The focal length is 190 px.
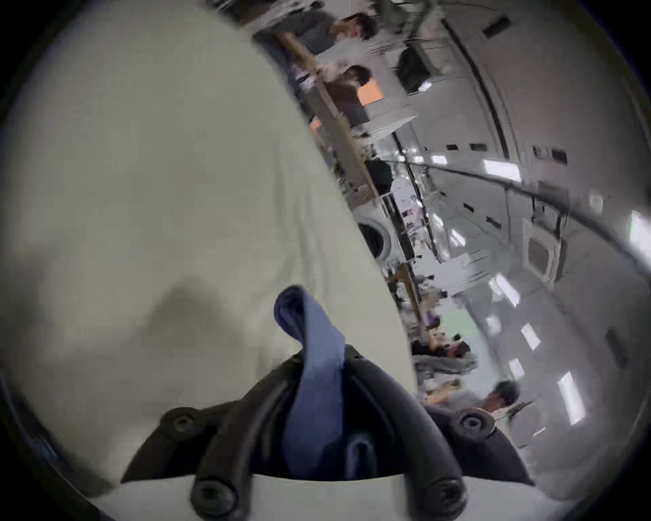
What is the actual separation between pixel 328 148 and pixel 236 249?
1.884m

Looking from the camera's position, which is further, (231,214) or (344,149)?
(344,149)

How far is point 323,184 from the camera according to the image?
2.110ft

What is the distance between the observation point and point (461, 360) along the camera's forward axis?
1.242m

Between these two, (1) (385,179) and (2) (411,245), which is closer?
(1) (385,179)

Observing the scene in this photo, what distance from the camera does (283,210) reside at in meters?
0.288

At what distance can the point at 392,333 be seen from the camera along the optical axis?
96.9cm

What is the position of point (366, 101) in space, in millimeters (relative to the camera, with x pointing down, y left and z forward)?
(-4717, -1186, 4358)

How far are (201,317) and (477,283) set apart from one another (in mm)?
8012

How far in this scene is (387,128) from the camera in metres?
5.000

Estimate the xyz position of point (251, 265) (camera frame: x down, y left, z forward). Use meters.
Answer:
(0.004, 0.076, 0.188)

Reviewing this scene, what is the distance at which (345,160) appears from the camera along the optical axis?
3.978 feet

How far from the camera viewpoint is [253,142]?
10.10 inches

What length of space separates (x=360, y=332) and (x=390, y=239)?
43.65 inches

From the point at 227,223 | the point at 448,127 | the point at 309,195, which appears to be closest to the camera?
the point at 227,223

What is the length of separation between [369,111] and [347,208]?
18.222 feet

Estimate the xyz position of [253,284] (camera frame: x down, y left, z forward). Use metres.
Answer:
(0.023, 0.071, 0.182)

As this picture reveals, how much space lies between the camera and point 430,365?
1.394 meters

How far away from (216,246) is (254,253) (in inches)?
1.91

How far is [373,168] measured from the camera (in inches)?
47.37

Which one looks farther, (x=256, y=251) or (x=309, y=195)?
(x=309, y=195)

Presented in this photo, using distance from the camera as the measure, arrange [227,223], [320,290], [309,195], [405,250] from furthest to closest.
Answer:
[405,250], [309,195], [320,290], [227,223]

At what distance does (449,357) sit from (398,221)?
48.29 inches
